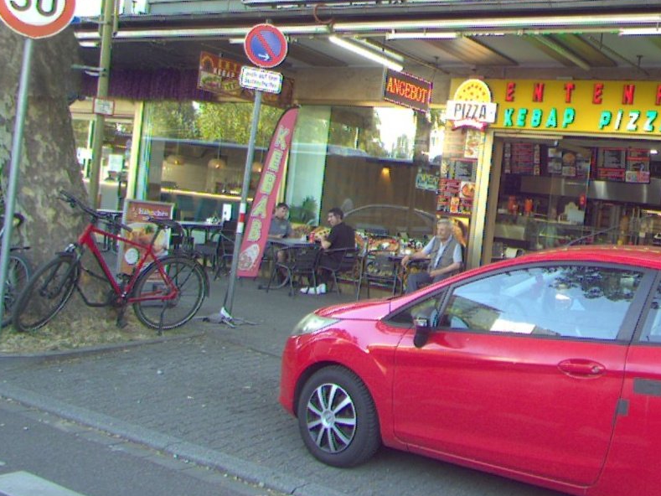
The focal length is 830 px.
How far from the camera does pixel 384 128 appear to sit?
12.4 metres

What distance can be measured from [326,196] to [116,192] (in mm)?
6291

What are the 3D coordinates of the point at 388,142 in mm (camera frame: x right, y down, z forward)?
(882, -1521, 12456)

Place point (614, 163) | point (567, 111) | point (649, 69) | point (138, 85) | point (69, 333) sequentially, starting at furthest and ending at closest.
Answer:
point (138, 85), point (614, 163), point (567, 111), point (649, 69), point (69, 333)

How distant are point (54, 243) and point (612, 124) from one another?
6.25 metres

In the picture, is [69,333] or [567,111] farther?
[567,111]

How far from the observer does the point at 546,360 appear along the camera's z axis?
13.4 ft

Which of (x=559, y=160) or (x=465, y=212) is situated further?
(x=559, y=160)

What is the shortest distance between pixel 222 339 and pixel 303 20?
14.6 ft

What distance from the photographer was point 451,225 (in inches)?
432

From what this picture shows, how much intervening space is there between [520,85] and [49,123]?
583cm

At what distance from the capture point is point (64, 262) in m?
7.50

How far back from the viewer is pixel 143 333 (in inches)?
323

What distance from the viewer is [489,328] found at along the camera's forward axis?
4.92m

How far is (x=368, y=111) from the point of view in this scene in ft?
45.8

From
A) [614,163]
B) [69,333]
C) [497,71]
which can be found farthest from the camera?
[614,163]

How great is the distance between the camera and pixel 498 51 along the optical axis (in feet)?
33.6

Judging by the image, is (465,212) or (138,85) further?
(138,85)

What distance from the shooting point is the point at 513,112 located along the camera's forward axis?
424 inches

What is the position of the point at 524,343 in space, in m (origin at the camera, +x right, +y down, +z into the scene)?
(1.01, 0.48, 4.23)

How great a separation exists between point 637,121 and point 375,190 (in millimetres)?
5781

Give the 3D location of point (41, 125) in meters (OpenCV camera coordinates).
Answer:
(-2.33, -0.99, 7.54)

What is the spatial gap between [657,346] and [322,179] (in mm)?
10049
